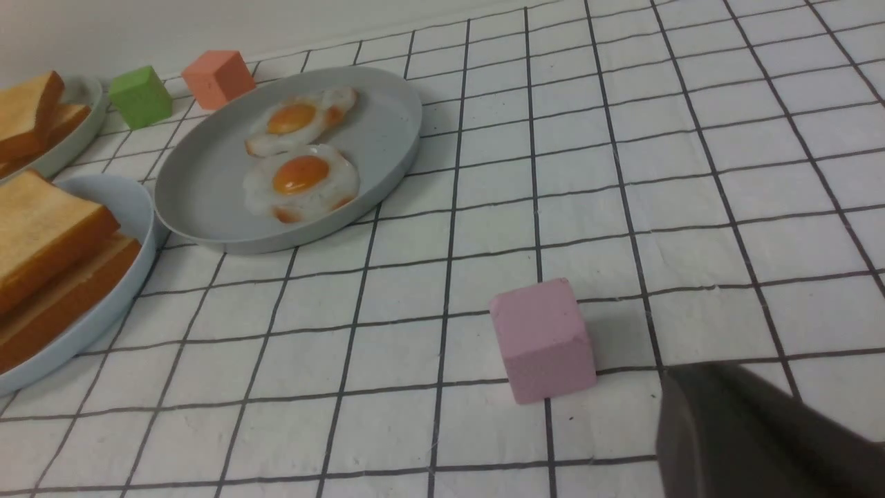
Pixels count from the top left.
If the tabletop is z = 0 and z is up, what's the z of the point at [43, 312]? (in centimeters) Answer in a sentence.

It's 1.9 cm up.

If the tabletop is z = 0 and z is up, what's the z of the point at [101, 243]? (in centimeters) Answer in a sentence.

It's 1.9 cm up.

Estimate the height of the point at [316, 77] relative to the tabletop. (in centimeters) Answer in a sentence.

Its height is 1.6 cm.

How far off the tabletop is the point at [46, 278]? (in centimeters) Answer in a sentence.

Its height is 3.0 cm.

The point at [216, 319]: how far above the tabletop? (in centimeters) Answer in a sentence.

It's 0.0 cm up.

